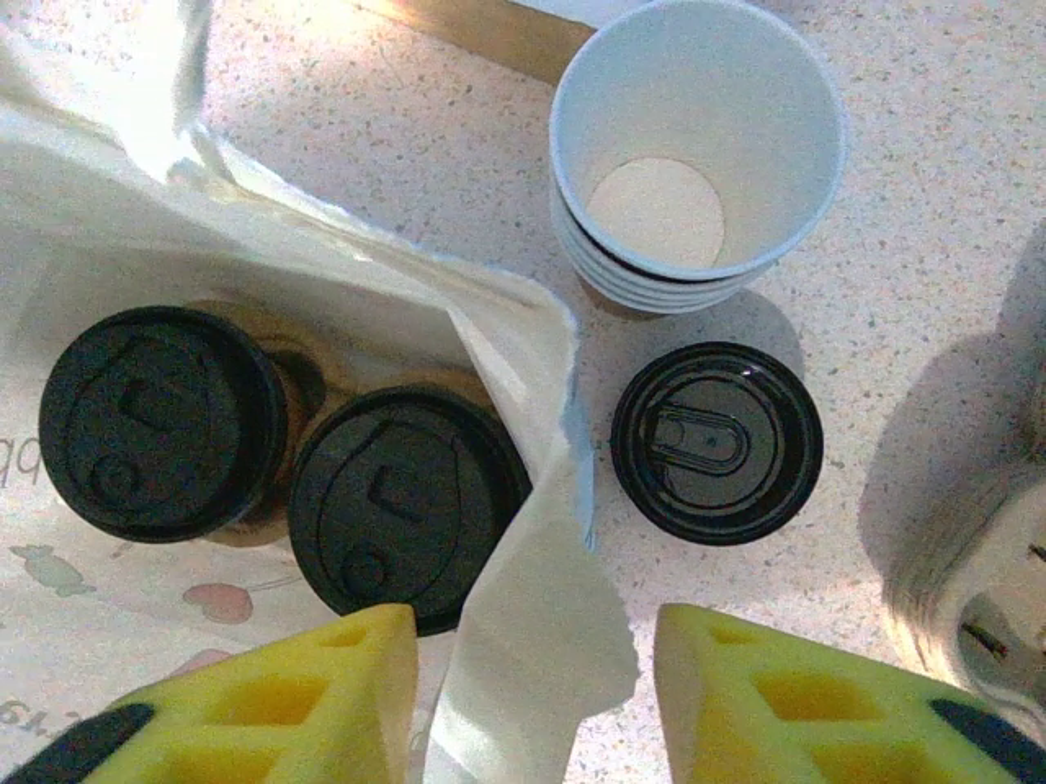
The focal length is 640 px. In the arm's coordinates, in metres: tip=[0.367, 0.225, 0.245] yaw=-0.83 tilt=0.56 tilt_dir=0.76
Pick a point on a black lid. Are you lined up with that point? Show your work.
Black lid: at (716, 441)
Where the gripper would land: (539, 514)
Gap right in the picture ≈ 0.082 m
Gap up in the picture ≈ 0.035 m
Picture right, in the arm's axes = (cos(yaw), sin(yaw)) = (cos(-0.83), sin(-0.83)) = (0.675, -0.738)
Picture up, in the arm's axes = (-sin(yaw), cos(yaw)) = (0.738, 0.675)
Move = gap right × picture right + gap up × picture up = 0.082 × (0.675, -0.738) + 0.035 × (0.738, 0.675) = (0.081, -0.037) m
New position = tip + move = (0.367, 0.225) + (0.081, -0.037) = (0.448, 0.188) m
Distance to move = √(0.081² + (-0.037)²) = 0.089 m
Lined up (within 0.02 m)? 0.089 ≥ 0.02, so no
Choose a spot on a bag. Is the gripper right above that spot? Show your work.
Bag: at (128, 211)
Where the gripper would land: (539, 514)
Gap right in the picture ≈ -0.129 m
Gap up in the picture ≈ 0.107 m
Picture right, in the arm's axes = (cos(yaw), sin(yaw)) = (cos(-0.83), sin(-0.83)) = (0.675, -0.738)
Picture up, in the arm's axes = (-sin(yaw), cos(yaw)) = (0.738, 0.675)
Move = gap right × picture right + gap up × picture up = -0.129 × (0.675, -0.738) + 0.107 × (0.738, 0.675) = (-0.008, 0.167) m
New position = tip + move = (0.367, 0.225) + (-0.008, 0.167) = (0.359, 0.392) m
Distance to move = √((-0.008)² + 0.167²) = 0.167 m
Lined up (within 0.02 m)? 0.167 ≥ 0.02, so no
